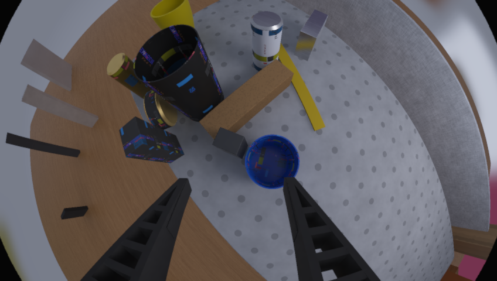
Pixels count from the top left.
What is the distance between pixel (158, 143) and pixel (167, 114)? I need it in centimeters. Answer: About 7.5 cm.
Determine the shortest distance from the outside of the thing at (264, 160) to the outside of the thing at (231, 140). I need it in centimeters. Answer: About 1.1 cm.
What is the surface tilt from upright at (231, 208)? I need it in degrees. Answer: About 90 degrees.
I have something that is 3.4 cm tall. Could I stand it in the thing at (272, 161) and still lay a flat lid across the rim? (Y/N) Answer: Y.
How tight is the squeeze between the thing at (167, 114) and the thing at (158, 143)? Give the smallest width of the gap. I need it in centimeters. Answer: About 0.8 cm.
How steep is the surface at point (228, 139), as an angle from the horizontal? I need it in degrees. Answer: About 0 degrees.
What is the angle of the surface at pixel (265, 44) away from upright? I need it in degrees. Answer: About 0 degrees.
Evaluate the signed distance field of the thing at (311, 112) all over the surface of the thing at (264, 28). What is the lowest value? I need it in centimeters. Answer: About 1.0 cm.
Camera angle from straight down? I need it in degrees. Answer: About 11 degrees.
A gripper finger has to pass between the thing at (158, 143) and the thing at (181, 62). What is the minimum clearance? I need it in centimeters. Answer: About 4.4 cm.
